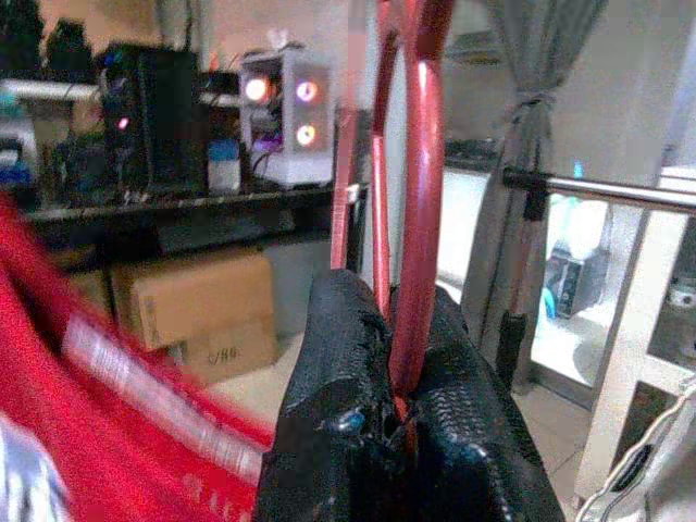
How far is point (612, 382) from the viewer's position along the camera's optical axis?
974mm

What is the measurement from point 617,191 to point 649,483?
0.303 metres

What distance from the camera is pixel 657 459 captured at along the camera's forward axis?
43.4 centimetres

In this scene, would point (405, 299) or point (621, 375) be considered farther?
point (621, 375)

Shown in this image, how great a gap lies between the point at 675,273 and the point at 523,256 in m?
0.543

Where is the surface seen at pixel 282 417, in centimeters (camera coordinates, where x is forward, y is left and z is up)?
(6.3, 1.0, -2.3)

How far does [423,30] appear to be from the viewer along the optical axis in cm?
5.7

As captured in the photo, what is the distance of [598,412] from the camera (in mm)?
1000

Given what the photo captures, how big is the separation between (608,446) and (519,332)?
2.101 feet

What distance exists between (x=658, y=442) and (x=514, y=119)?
107.8 centimetres

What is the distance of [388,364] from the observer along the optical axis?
64 mm

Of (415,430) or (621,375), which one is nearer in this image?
(415,430)

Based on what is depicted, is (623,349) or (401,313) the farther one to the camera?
(623,349)

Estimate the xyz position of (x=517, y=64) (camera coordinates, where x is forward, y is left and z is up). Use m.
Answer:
(1.279, -0.490, 0.564)

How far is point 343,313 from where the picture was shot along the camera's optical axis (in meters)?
0.072

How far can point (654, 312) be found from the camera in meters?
0.903

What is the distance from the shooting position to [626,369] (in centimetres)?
95.1

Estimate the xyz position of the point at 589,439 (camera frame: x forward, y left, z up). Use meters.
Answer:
(1.024, -0.563, -0.428)

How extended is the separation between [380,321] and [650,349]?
1.080 meters

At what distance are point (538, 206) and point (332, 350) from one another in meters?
0.546

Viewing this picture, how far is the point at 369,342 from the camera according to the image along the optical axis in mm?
66
